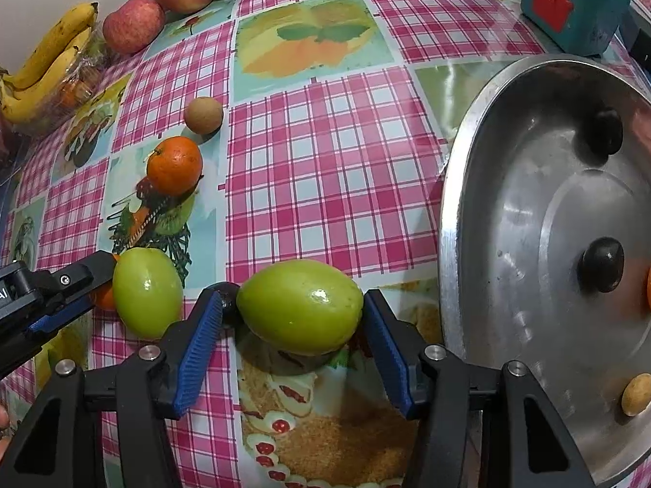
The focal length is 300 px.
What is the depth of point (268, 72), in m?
0.192
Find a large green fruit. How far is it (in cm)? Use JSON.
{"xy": [300, 305], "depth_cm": 10.5}
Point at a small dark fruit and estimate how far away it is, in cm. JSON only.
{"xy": [230, 298], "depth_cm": 13.1}
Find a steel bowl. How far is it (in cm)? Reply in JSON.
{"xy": [450, 250], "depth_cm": 9.3}
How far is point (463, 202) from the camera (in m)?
0.097
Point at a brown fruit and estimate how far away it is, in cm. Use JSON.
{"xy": [203, 114], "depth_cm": 17.5}
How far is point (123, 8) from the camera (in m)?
0.242
